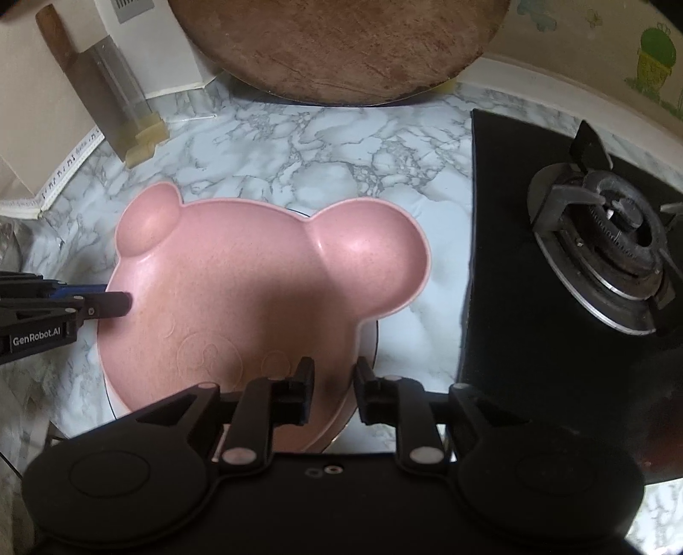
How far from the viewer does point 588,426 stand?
155mm

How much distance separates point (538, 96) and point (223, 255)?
48.5 cm

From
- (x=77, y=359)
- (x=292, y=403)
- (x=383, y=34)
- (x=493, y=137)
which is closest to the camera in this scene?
(x=292, y=403)

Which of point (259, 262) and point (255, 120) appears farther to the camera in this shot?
point (255, 120)

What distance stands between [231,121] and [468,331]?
0.387m

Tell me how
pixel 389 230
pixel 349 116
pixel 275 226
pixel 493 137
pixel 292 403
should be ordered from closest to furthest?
pixel 292 403
pixel 389 230
pixel 275 226
pixel 493 137
pixel 349 116

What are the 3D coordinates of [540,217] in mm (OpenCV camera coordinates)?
(162, -57, 208)

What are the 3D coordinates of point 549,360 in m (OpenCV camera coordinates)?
(0.151, 0.050, 0.183)

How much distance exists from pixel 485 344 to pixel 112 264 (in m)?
0.355

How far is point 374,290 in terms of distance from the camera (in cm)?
16.4

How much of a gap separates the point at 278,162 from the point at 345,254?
19.2 centimetres

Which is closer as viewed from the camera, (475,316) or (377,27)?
(475,316)

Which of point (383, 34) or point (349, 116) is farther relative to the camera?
point (349, 116)

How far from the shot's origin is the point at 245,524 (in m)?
0.039

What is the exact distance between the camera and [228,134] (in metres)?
0.359

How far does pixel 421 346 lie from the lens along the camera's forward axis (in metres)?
0.209

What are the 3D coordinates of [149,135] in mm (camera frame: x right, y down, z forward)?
(-267, -223, 363)

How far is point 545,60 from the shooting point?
285 millimetres

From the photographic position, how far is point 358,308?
0.542 feet

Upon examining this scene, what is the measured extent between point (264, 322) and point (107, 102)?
0.424m

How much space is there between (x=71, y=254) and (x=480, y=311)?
1.472ft

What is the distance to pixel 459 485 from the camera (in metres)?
0.046

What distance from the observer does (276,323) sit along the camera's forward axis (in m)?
0.185
